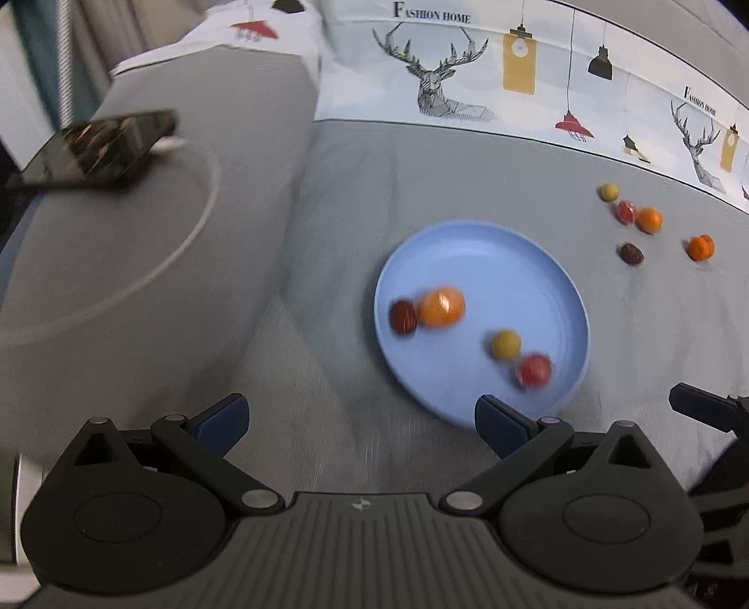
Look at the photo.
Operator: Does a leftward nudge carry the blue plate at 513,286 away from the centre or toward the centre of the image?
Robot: Toward the centre
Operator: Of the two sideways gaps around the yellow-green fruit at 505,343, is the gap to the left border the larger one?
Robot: Yes
